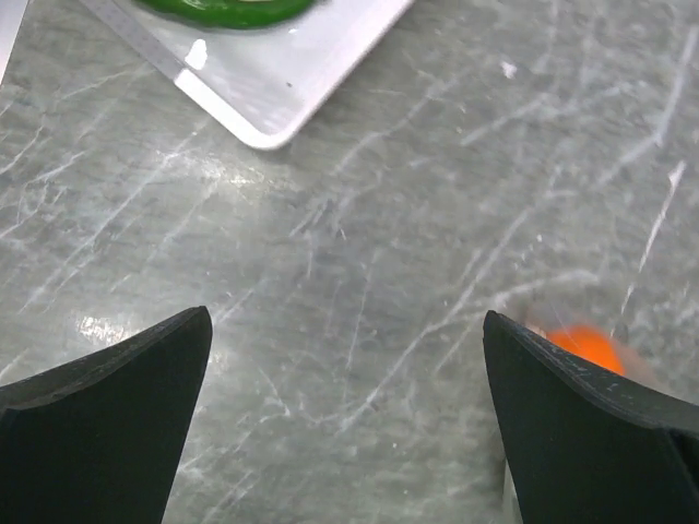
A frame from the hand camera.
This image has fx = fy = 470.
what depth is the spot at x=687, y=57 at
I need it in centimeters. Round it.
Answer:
38 cm
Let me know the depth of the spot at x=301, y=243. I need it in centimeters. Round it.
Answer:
36 cm
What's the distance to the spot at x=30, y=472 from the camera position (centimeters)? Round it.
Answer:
7 cm
